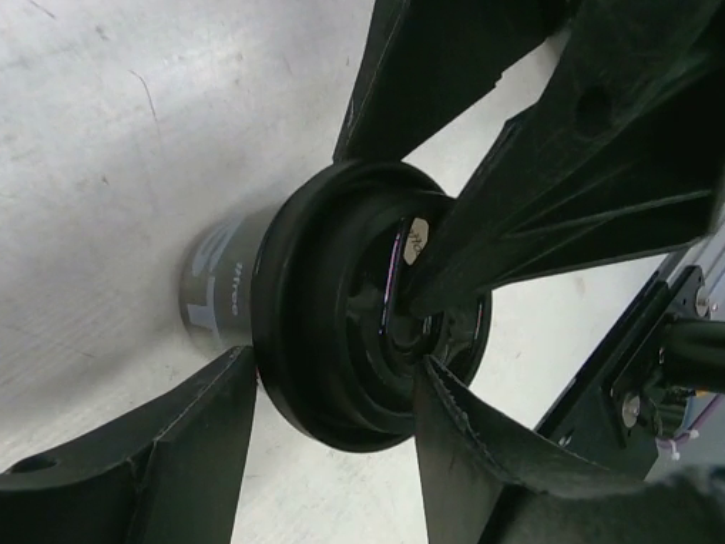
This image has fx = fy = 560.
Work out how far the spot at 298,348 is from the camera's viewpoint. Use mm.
145 millimeters
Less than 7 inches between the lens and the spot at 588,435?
no
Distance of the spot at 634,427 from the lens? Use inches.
18.4 inches
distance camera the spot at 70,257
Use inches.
7.9 inches
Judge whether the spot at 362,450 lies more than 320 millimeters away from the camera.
no
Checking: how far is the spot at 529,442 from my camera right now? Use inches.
3.4 inches
